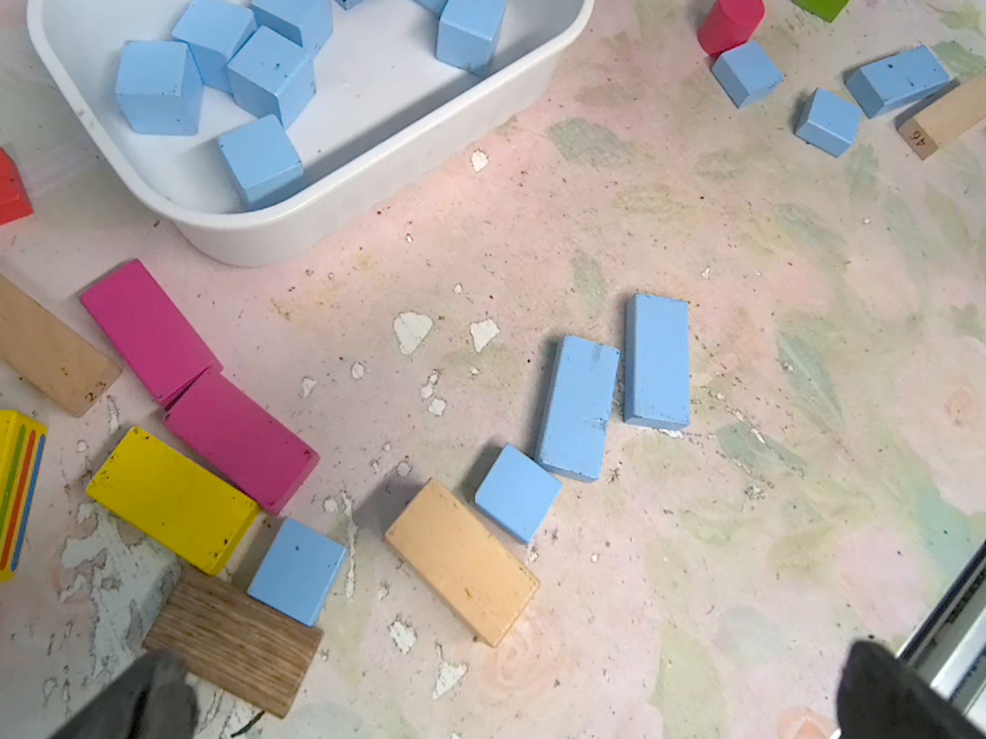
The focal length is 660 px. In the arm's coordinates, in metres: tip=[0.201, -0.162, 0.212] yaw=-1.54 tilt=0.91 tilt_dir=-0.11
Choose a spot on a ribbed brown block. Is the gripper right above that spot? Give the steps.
Ribbed brown block: at (231, 636)
Spot straight below the gripper: (425, 620)
Gap right in the image ≈ -0.072 m
Gap up in the image ≈ -0.005 m
Image right, in the arm's axes = (cos(yaw), sin(yaw)) = (cos(-1.54), sin(-1.54)) = (0.031, -1.000)
Image up, in the arm's axes = (-sin(yaw), cos(yaw)) = (1.000, 0.031)
Move = gap right × image right + gap up × image up = -0.072 × (0.031, -1.000) + (-0.005) × (1.000, 0.031) = (-0.007, 0.072) m
Goal = tip + move = (0.201, -0.162) + (-0.007, 0.072) = (0.194, -0.090) m
Length of the move = √((-0.007)² + 0.072²) = 0.072 m
Lined up (within 0.02 m)? 0.072 ≥ 0.02, so no
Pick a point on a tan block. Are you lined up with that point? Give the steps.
Tan block: at (461, 560)
Spot straight below the gripper: (425, 620)
Gap right in the image ≈ 0.012 m
Gap up in the image ≈ 0.020 m
Image right, in the arm's axes = (cos(yaw), sin(yaw)) = (cos(-1.54), sin(-1.54)) = (0.031, -1.000)
Image up, in the arm's axes = (-sin(yaw), cos(yaw)) = (1.000, 0.031)
Move = gap right × image right + gap up × image up = 0.012 × (0.031, -1.000) + 0.020 × (1.000, 0.031) = (0.020, -0.011) m
Goal = tip + move = (0.201, -0.162) + (0.020, -0.011) = (0.221, -0.173) m
Length of the move = √(0.020² + (-0.011)²) = 0.023 m
Lined up (within 0.02 m)? 0.023 ≥ 0.02, so no
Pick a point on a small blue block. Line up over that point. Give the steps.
Small blue block: at (517, 492)
Spot straight below the gripper: (425, 620)
Gap right in the image ≈ 0.037 m
Gap up in the image ≈ 0.046 m
Image right, in the arm's axes = (cos(yaw), sin(yaw)) = (cos(-1.54), sin(-1.54)) = (0.031, -1.000)
Image up, in the arm's axes = (-sin(yaw), cos(yaw)) = (1.000, 0.031)
Move = gap right × image right + gap up × image up = 0.037 × (0.031, -1.000) + 0.046 × (1.000, 0.031) = (0.047, -0.036) m
Goal = tip + move = (0.201, -0.162) + (0.047, -0.036) = (0.248, -0.198) m
Length of the move = √(0.047² + (-0.036)²) = 0.059 m
Lined up to begin with (within 0.02 m)? 0.059 ≥ 0.02, so no
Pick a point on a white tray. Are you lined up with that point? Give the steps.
White tray: at (365, 173)
Spot straight below the gripper: (425, 620)
Gap right in the image ≈ -0.037 m
Gap up in the image ≈ 0.161 m
Image right, in the arm's axes = (cos(yaw), sin(yaw)) = (cos(-1.54), sin(-1.54)) = (0.031, -1.000)
Image up, in the arm's axes = (-sin(yaw), cos(yaw)) = (1.000, 0.031)
Move = gap right × image right + gap up × image up = -0.037 × (0.031, -1.000) + 0.161 × (1.000, 0.031) = (0.160, 0.042) m
Goal = tip + move = (0.201, -0.162) + (0.160, 0.042) = (0.361, -0.120) m
Length of the move = √(0.160² + 0.042²) = 0.165 m
Lined up (within 0.02 m)? 0.165 ≥ 0.02, so no
